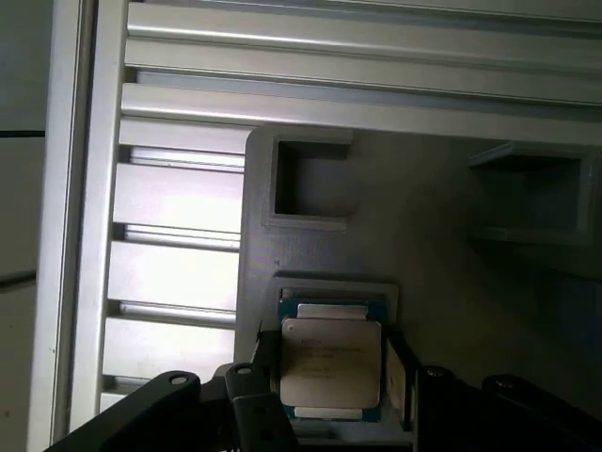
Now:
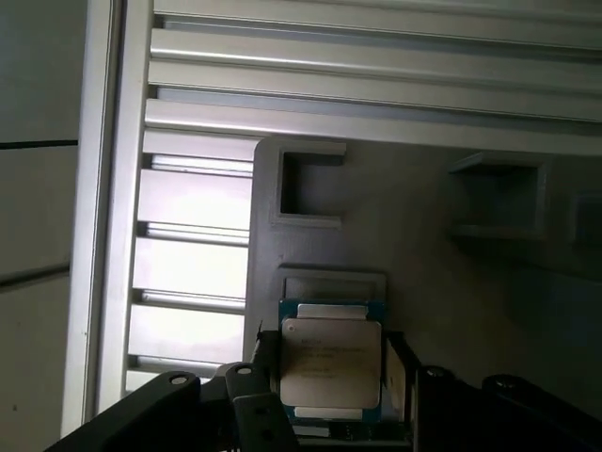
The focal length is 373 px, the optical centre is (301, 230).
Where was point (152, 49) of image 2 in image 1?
[130, 26]
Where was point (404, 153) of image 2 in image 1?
[419, 144]
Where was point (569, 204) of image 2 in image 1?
out of view
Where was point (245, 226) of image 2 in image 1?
[236, 228]
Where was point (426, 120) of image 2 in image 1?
[443, 107]
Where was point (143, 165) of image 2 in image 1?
[120, 159]
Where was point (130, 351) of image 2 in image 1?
[104, 371]
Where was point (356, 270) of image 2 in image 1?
[363, 280]
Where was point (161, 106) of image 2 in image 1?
[140, 92]
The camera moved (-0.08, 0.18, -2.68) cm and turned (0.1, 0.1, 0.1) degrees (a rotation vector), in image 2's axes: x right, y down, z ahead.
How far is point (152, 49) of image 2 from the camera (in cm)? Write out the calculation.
Same point in image 1: (130, 26)
Lens distortion: small
Corrected for the turn = (130, 26) rotated by (-0.1, -0.1, -0.1) degrees = (129, 27)
Disparity in x = 129 - 152 = -23 px
Pixels from centre = 129 - 301 = -172 px
Depth = (focal length * move right - pixels from centre * move ahead) / disparity = (373 * (-0.08) - (-172) * (-2.68)) / (-23) = (-29.84 - 460.96) / (-23) = -490.8 / (-23) = 21.3 cm
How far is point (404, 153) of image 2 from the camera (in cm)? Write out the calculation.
Same point in image 1: (419, 144)
Lens distortion: small
Corrected for the turn = (419, 144) rotated by (-0.1, -0.1, -0.1) degrees = (418, 145)
Disparity in x = 418 - 404 = 14 px
Pixels from centre = 418 - 301 = 117 px
Depth = (focal length * move right - pixels from centre * move ahead) / disparity = (373 * (-0.08) - 117 * (-2.68)) / 14 = (-29.84 - (-313.56)) / 14 = 283.72 / 14 = 20.3 cm
